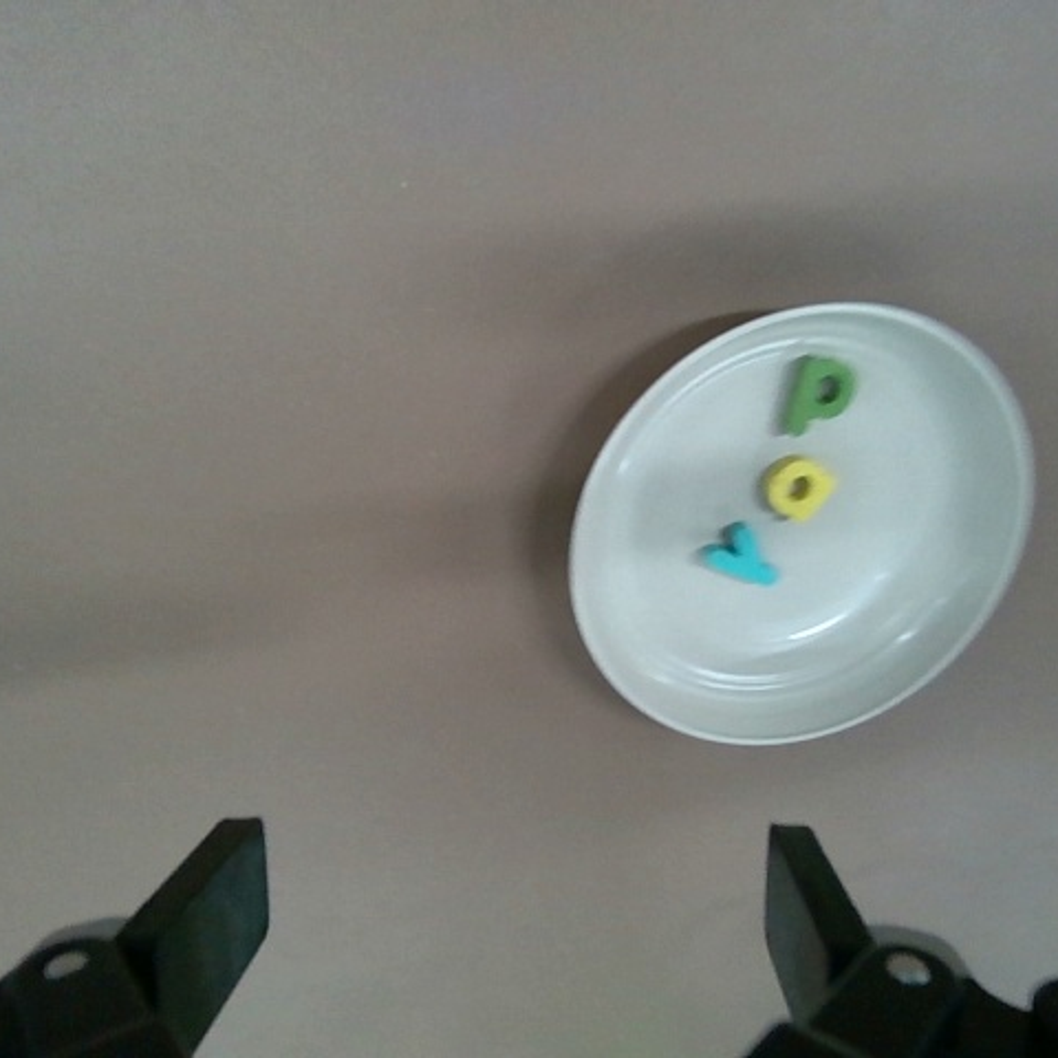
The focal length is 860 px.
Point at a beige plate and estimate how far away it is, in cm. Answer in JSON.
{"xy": [805, 527], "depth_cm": 37.3}
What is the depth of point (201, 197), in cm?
28.4
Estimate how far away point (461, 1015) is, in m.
0.468
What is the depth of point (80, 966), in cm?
10.2
